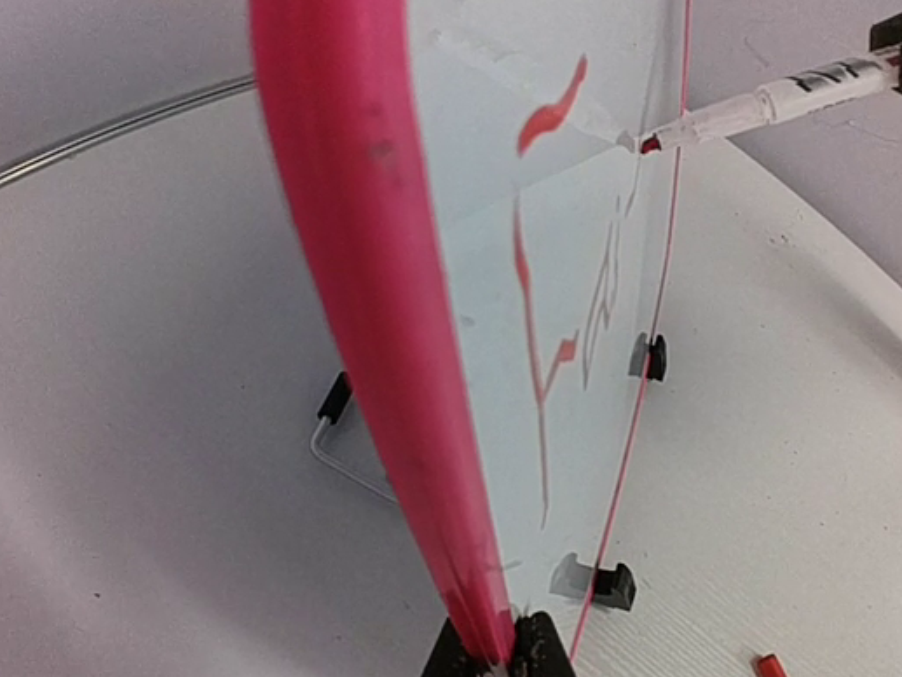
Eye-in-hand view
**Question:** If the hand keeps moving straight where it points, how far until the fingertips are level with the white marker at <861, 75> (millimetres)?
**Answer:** 71

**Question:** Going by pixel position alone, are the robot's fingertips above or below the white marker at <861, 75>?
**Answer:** below

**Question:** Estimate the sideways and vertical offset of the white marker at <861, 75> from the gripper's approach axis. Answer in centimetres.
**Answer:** right: 8.6, up: 9.3

